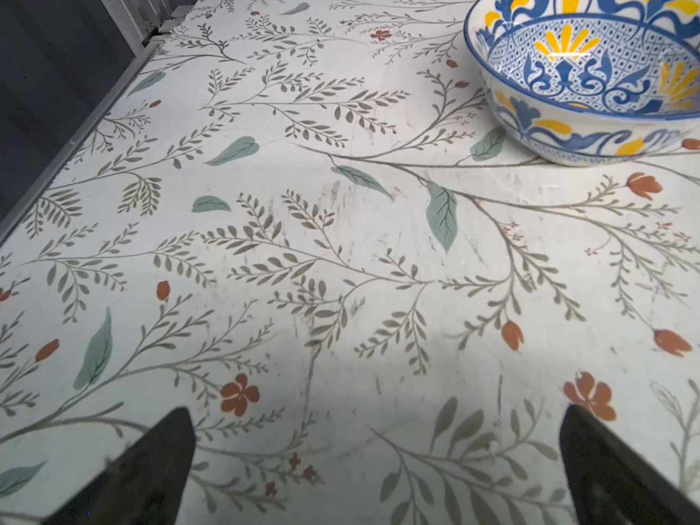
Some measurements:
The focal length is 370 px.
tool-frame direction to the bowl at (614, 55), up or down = up
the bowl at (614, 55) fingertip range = 22.1 cm
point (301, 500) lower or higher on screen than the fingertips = lower
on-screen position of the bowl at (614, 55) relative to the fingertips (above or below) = above
